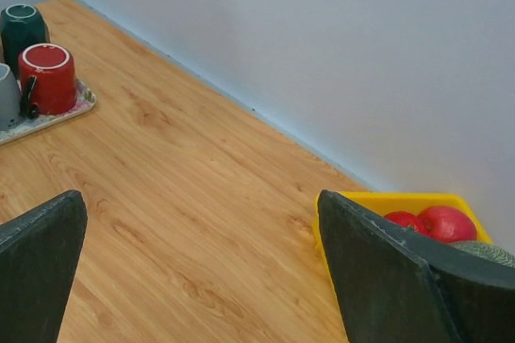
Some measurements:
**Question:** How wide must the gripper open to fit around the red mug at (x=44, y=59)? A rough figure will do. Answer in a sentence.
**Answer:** My estimate is 0.08 m.

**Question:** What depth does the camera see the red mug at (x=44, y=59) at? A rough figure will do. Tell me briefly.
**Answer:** Approximately 0.63 m.

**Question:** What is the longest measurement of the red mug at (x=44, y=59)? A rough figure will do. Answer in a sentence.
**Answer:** It's 0.11 m long.

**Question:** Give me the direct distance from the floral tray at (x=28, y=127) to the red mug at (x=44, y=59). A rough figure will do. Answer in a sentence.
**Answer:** My estimate is 0.11 m.

